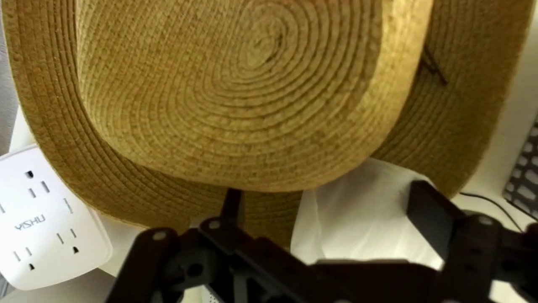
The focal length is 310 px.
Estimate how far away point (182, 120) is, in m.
0.13
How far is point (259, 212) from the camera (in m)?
0.18
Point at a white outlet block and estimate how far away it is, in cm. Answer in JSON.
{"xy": [46, 235], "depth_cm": 22.5}
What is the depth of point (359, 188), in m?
0.15
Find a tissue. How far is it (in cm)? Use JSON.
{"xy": [362, 214], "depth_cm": 15.0}
